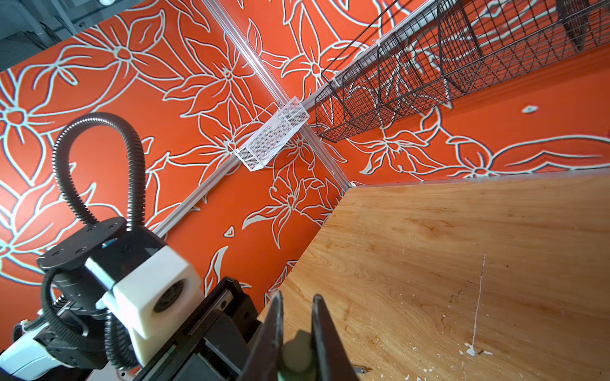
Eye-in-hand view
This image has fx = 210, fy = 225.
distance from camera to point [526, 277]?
345 millimetres
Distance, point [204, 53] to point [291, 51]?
314 millimetres
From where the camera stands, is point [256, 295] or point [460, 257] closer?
point [460, 257]
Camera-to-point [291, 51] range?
692 millimetres
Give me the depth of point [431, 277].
443 millimetres
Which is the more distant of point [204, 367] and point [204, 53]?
point [204, 53]
